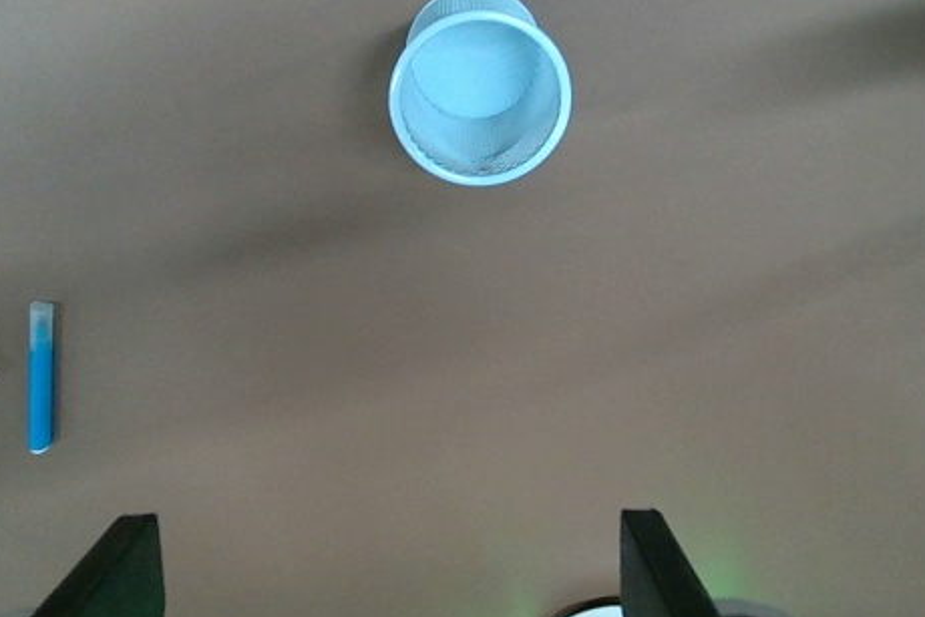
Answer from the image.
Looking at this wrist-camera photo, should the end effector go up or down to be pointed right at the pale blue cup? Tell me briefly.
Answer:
Go up.
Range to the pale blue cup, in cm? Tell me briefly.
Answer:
The pale blue cup sits about 47.2 cm away.
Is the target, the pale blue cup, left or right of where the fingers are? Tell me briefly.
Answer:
Hmm, right.
